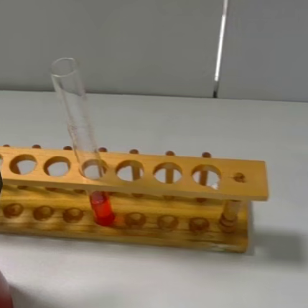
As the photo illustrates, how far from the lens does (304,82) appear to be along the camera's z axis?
488 millimetres

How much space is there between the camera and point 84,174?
0.31 metres

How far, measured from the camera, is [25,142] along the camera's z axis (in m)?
0.47

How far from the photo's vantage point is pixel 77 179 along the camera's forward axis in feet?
1.03

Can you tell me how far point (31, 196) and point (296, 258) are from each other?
0.26 meters

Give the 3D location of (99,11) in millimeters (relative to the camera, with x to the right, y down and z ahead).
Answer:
(-60, -153, 447)

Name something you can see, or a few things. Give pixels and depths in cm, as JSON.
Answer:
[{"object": "wooden rack", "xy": [159, 234], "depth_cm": 36.5}]

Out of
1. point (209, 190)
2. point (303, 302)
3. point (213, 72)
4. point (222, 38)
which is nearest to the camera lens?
point (209, 190)

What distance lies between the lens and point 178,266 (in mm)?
357

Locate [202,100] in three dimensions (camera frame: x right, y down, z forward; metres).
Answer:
(0.058, -0.065, 0.514)

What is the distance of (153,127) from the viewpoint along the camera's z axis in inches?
18.91

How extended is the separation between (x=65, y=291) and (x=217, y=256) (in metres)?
0.14

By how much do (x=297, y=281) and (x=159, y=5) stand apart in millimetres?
301

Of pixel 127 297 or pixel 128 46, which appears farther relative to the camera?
pixel 128 46

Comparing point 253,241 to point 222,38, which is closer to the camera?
point 253,241

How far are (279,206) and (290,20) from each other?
191mm

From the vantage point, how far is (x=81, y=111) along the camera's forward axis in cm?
26.6

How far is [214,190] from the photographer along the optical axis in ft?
1.00
